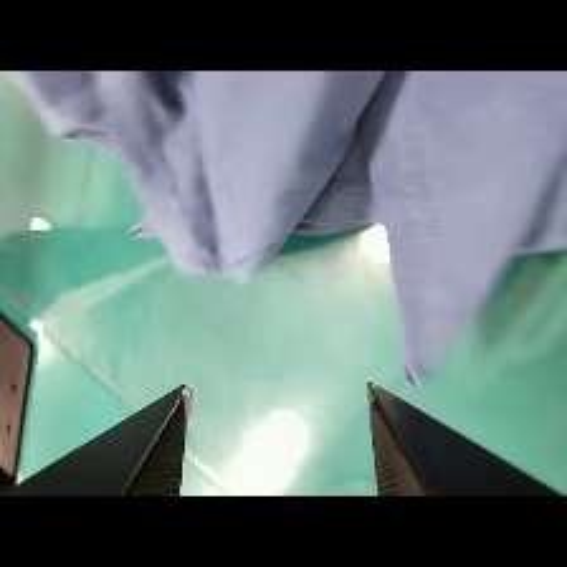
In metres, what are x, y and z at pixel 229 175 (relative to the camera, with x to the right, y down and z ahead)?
(-0.009, -0.074, 0.308)

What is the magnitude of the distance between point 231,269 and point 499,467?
23.2 centimetres

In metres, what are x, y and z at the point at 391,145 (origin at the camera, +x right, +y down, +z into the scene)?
(0.066, -0.077, 0.264)

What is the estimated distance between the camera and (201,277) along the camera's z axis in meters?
0.355

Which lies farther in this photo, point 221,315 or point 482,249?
point 221,315

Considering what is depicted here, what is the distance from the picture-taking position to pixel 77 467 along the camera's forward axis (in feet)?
0.371

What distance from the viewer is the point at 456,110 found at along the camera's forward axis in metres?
0.244

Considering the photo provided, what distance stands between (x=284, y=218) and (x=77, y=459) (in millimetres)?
205

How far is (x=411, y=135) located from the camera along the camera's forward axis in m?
0.258

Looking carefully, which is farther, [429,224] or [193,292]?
[193,292]

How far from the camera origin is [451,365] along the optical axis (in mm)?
279

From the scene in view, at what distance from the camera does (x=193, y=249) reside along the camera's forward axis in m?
0.343

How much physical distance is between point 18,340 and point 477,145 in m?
0.398

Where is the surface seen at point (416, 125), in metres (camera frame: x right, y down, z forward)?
(0.075, -0.084, 0.256)

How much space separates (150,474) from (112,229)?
0.945ft

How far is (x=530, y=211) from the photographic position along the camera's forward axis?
23.8 cm

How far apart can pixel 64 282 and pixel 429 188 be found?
287 millimetres

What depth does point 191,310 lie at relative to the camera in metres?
0.368

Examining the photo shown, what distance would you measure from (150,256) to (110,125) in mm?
85

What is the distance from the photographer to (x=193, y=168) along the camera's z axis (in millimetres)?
329
